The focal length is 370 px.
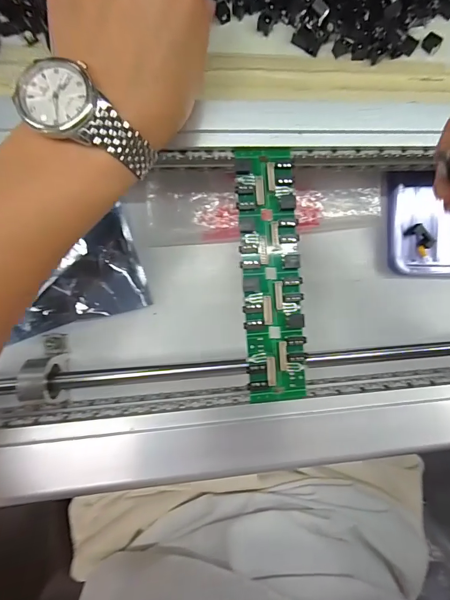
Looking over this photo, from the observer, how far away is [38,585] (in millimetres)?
715

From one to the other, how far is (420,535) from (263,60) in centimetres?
53.3

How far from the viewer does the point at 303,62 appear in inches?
10.12

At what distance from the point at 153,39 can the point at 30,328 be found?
0.27 metres

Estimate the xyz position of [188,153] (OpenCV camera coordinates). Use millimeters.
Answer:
(-25, -108, 272)

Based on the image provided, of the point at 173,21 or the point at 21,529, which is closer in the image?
the point at 173,21

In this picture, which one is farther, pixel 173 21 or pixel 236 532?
pixel 236 532

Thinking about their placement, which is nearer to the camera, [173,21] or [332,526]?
[173,21]

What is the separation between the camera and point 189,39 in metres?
0.20

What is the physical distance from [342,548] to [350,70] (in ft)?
1.40

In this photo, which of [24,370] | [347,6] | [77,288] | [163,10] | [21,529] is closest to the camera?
[163,10]

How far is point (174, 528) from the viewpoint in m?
0.40

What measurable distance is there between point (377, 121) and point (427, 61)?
67 mm

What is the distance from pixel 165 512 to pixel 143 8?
430 mm

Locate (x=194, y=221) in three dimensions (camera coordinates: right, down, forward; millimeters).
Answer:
(-26, -77, 359)

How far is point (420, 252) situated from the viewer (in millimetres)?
350

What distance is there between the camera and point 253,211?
0.890 feet

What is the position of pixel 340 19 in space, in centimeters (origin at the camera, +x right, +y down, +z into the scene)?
(8.2, -19.8, 24.3)

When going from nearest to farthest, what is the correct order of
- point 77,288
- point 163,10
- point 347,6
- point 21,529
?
point 163,10
point 347,6
point 77,288
point 21,529

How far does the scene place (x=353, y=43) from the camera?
25.0 centimetres

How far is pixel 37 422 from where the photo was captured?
0.27 m

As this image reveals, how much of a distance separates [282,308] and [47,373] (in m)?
0.20

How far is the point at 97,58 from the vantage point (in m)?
0.19
